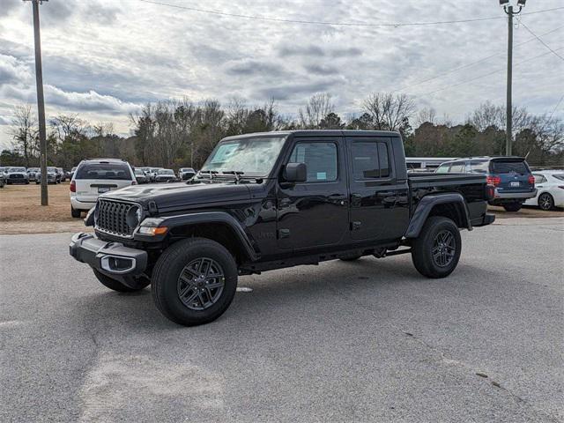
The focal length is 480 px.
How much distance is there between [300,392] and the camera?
3279 mm

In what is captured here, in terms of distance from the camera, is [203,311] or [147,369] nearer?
[147,369]

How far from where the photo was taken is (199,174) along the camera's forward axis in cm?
606

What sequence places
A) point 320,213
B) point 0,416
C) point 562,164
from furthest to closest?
point 562,164, point 320,213, point 0,416

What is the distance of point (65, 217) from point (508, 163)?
14091 millimetres

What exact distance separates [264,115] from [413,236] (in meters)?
59.7

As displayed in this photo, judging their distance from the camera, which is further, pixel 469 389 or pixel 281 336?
pixel 281 336

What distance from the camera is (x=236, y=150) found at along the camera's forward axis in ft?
19.4

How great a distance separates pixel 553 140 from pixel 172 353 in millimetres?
62850

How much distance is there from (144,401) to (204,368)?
601mm

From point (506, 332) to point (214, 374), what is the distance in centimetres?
273

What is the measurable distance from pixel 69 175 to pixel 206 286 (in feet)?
185

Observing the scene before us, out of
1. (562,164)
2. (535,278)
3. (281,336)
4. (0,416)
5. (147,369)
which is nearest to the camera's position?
(0,416)

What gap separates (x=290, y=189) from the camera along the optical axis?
524 cm

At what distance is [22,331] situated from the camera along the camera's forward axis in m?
4.45

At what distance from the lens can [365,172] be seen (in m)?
6.00

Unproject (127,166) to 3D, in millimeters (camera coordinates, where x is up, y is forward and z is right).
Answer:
(1254, 13266, -4274)

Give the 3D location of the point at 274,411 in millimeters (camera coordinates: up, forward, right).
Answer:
(-1264, 3039, -47)

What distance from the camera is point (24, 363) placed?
374cm

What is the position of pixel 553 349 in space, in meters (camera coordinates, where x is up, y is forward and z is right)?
(-1.17, 4.06, 2.30)

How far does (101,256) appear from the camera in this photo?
452 cm

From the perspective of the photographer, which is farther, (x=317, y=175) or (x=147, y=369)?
(x=317, y=175)

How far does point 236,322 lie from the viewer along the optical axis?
15.6ft
